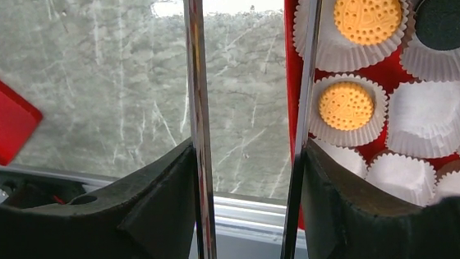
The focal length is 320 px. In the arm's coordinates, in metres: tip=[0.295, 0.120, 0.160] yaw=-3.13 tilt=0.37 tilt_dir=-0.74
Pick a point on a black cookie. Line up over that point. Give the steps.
Black cookie: at (453, 12)
Spot straight below the gripper: (290, 55)
Error right in the picture ≈ 0.101 m
Error up in the picture ≈ 0.023 m
Picture right, in the arm's axes = (cos(yaw), sin(yaw)) = (cos(-3.13), sin(-3.13)) = (-1.000, -0.012)
Picture up, in the arm's axes = (-sin(yaw), cos(yaw)) = (0.012, -1.000)
Move = error right × picture right + error up × picture up = 0.101 × (-1.000, -0.012) + 0.023 × (0.012, -1.000) = (-0.101, -0.024) m
Target = tip + move = (0.295, 0.120) + (-0.101, -0.024) = (0.194, 0.096) m
Length of the move = √((-0.101)² + (-0.024)²) = 0.104 m
Lined up before moving (within 0.02 m)? 0.104 ≥ 0.02, so no
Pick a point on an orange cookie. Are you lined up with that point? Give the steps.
Orange cookie: at (346, 105)
Spot straight below the gripper: (290, 55)
Error right in the picture ≈ 0.043 m
Error up in the picture ≈ -0.068 m
Picture right, in the arm's axes = (cos(yaw), sin(yaw)) = (cos(-3.13), sin(-3.13)) = (-1.000, -0.012)
Picture up, in the arm's axes = (-sin(yaw), cos(yaw)) = (0.012, -1.000)
Move = error right × picture right + error up × picture up = 0.043 × (-1.000, -0.012) + (-0.068) × (0.012, -1.000) = (-0.044, 0.067) m
Target = tip + move = (0.295, 0.120) + (-0.044, 0.067) = (0.251, 0.187) m
Length of the move = √((-0.044)² + 0.067²) = 0.080 m
Lined up (within 0.02 m)? 0.080 ≥ 0.02, so no
